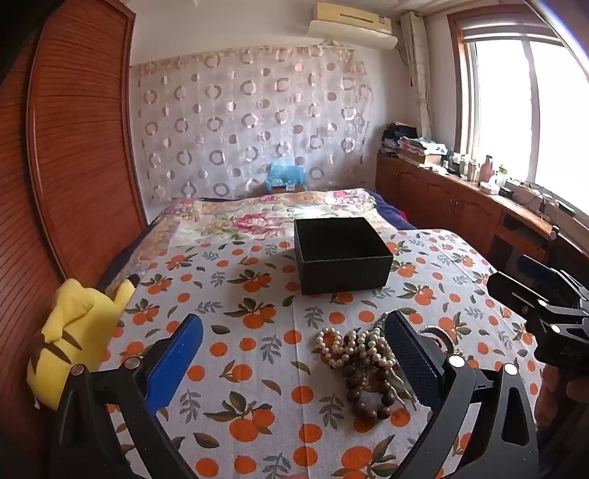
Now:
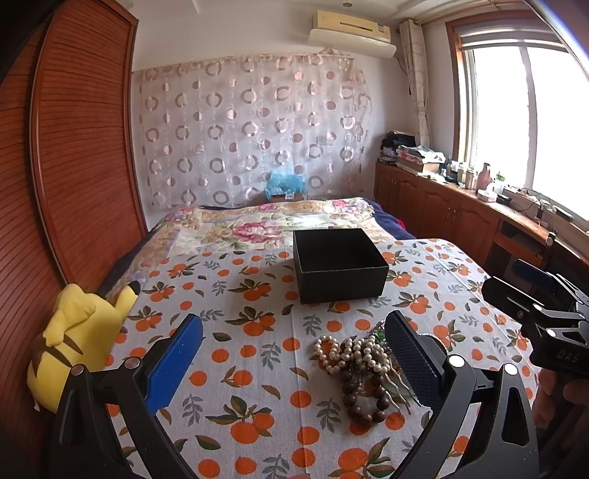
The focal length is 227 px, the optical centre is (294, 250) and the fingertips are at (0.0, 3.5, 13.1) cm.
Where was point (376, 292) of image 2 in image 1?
[380, 282]
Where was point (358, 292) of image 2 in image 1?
[361, 282]
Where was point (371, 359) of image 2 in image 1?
[376, 353]
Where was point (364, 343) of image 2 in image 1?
[369, 336]
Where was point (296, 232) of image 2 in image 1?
[297, 221]
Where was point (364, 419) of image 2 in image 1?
[369, 415]
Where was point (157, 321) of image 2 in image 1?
[154, 314]
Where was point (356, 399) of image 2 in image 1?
[360, 395]
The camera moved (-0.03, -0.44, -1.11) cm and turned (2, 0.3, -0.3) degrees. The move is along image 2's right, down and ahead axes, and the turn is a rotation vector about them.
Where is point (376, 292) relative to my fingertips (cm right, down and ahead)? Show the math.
In image 1: (380, 282)
Lens distortion: small
With the camera's turn undone = (380, 282) rotated by (-2, -0.3, 0.3) degrees = (379, 291)
Disparity in x = 379 - 376 = 3 px, too small to triangulate
Depth by eye ≈ 31.8 cm
Right of the camera ≈ 12.3 cm
Down from the camera ≈ 6.2 cm
From the fingertips = (right, down, depth) - fingertips = (12.3, 6.2, 31.8) - (0.0, 3.5, 13.1) = (12.3, 2.7, 18.7) cm
If I closed now, would that point be between the fingertips? no
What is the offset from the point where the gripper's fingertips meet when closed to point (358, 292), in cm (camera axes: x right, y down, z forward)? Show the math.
In image 1: (361, 282)
Lens distortion: small
With the camera's turn undone = (361, 282) rotated by (-2, -0.3, 0.3) degrees = (360, 290)
Disparity in x = 360 - 358 = 2 px, too small to triangulate
Depth by eye ≈ 31.3 cm
Right of the camera ≈ 9.2 cm
Down from the camera ≈ 5.9 cm
From the fingertips = (right, down, depth) - fingertips = (9.2, 5.9, 31.3) - (0.0, 3.5, 13.1) = (9.2, 2.4, 18.2) cm
If I closed now, would that point be between the fingertips? no
